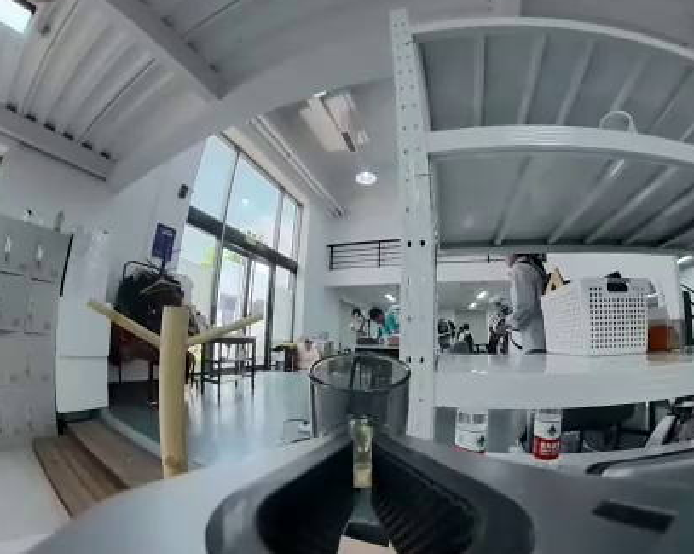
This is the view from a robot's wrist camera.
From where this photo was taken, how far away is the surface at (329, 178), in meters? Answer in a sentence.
The z-distance from the camera to the surface at (329, 178) is 7.010 m.
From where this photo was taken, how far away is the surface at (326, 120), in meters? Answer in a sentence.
The z-distance from the camera to the surface at (326, 120) is 5.094 m.
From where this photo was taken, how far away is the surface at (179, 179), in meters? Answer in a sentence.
The z-distance from the camera to the surface at (179, 179) is 3.316 m.
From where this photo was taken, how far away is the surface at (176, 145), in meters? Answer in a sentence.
The z-distance from the camera to the surface at (176, 145) is 1.970 m.
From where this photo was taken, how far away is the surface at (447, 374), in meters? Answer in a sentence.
The z-distance from the camera to the surface at (447, 374) is 0.339 m.
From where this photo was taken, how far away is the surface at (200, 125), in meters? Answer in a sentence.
The z-distance from the camera to the surface at (200, 125) is 1.802 m.
